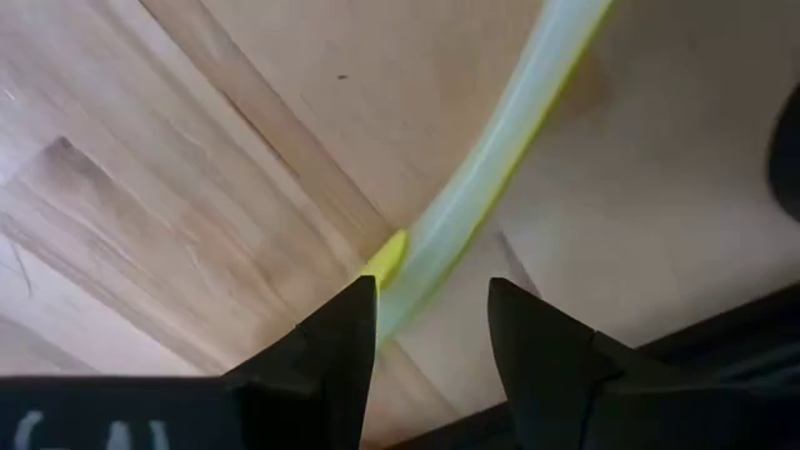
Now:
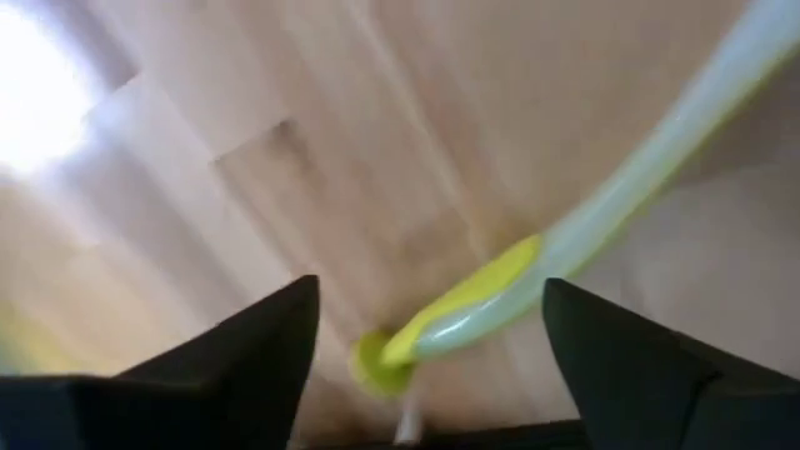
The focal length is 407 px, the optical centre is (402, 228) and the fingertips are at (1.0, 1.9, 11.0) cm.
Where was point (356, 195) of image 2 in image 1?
[183, 216]
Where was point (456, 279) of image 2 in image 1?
[330, 288]
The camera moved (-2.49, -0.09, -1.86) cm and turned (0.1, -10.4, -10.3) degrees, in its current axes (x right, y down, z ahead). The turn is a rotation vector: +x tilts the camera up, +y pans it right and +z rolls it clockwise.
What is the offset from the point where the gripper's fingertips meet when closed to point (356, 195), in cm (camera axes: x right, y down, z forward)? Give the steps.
Match in image 1: (183, 216)
Lens distortion: small
With the camera's turn undone = (183, 216) rotated by (-0.1, 10.4, 10.3) degrees = (275, 188)
Disparity in x = 275 − 356 = -81 px
Pixels from centre = 275 − 402 = -127 px
Depth = (focal length × move right − pixels from centre × move ahead) ÷ disparity = (407 × (-2.49) − (-127) × (-1.86)) ÷ (-81) = (-1013.43 − 236.22) ÷ (-81) = -1249.65 ÷ (-81) = 15.4 cm
Right of the camera = (x − centre x) × depth ÷ focal length = (356 − 402) × 15.4 ÷ 407 = -1.7 cm
Down from the camera = (y − centre y) × depth ÷ focal length = (195 − 228) × 15.4 ÷ 407 = -1.2 cm
From the fingertips = (right, down, depth) − fingertips = (-1.7, -1.2, 15.4) − (1.0, 1.9, 11.0) = (-2.7, -3.1, 4.4) cm
Would the fingertips close on that exact spot? no
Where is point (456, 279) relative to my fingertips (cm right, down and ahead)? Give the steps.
Match in image 1: (330, 288)
Lens distortion: small
With the camera's turn undone = (330, 288) rotated by (-0.1, 10.4, 10.3) degrees = (395, 281)
Disparity in x = 395 − 456 = -61 px
Pixels from centre = 395 − 402 = -7 px
Depth = (focal length × move right − pixels from centre × move ahead) ÷ disparity = (407 × (-2.49) − (-7) × (-1.86)) ÷ (-61) = (-1013.43 − 13.02) ÷ (-61) = -1026.45 ÷ (-61) = 16.8 cm
Right of the camera = (x − centre x) × depth ÷ focal length = (456 − 402) × 16.8 ÷ 407 = 2.2 cm
Down from the camera = (y − centre y) × depth ÷ focal length = (279 − 228) × 16.8 ÷ 407 = 2.1 cm
From the fingertips = (right, down, depth) − fingertips = (2.2, 2.1, 16.8) − (1.0, 1.9, 11.0) = (1.2, 0.2, 5.8) cm
Would the fingertips close on that exact spot? no
